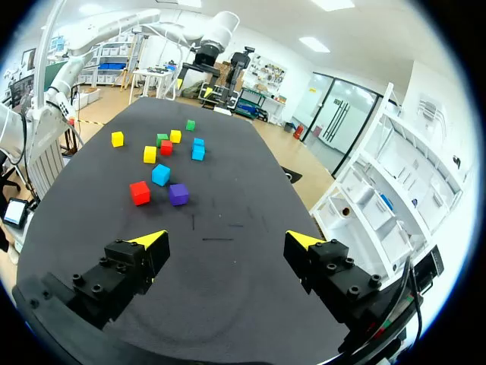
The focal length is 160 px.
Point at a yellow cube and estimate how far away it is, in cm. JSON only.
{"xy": [150, 151], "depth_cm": 34.7}
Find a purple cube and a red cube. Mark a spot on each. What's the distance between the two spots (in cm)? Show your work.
Purple cube: at (178, 192), depth ≈ 28.7 cm
Red cube: at (139, 189), depth ≈ 25.2 cm
Offset across the image ≈ 6.5 cm
Depth offset = 28.7 − 25.2 = 3.5 cm
Total distance = √(offset across the image² + depth offset²) = √(6.5² + 3.5²) = 7.4 cm
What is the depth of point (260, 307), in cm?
18.9
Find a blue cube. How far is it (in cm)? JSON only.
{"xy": [161, 174], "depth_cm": 30.8}
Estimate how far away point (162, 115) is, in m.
0.596
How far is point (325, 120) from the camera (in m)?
3.557
